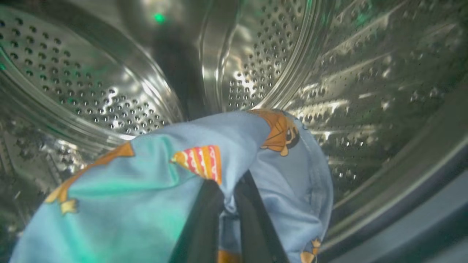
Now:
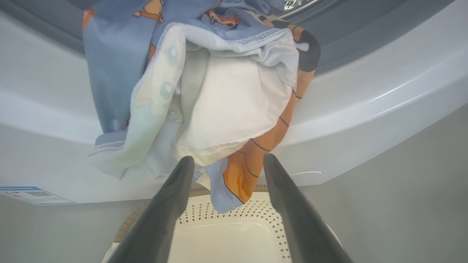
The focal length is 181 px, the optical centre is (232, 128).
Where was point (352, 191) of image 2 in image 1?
out of view
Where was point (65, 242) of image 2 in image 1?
out of view
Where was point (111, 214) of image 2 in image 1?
out of view
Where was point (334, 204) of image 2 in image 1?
out of view
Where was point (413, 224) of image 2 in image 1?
out of view
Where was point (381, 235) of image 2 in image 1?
out of view
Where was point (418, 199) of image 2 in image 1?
out of view
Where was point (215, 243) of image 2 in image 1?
out of view
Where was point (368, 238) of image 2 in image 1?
out of view
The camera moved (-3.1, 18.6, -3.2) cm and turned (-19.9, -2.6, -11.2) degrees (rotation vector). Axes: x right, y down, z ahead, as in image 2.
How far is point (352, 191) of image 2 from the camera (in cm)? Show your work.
Match in image 1: out of view, so can't triangulate
Depth ≈ 44.0 cm
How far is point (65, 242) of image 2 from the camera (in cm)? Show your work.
Match in image 1: out of view, so can't triangulate
Depth ≈ 29.8 cm
